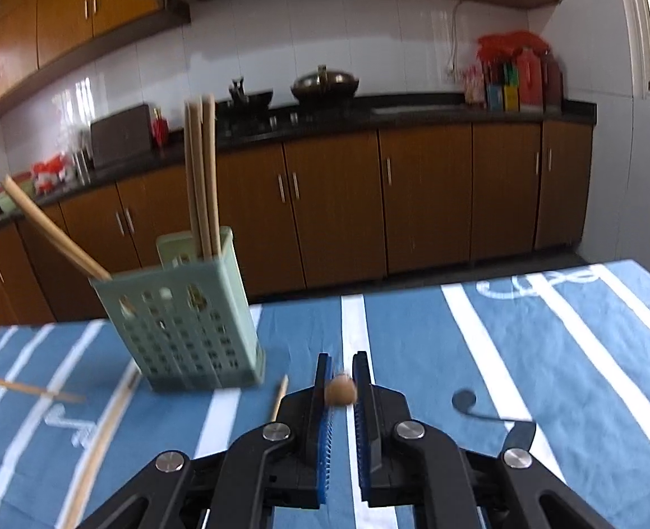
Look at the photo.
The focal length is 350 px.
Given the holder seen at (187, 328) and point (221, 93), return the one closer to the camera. the holder seen at (187, 328)
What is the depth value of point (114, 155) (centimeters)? 169.3 centimeters
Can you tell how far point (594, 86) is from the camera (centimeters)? 118.3 centimeters
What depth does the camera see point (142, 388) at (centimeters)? 33.2 centimeters
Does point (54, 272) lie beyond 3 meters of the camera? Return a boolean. false
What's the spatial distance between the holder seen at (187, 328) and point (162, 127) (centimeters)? 178.6 centimeters
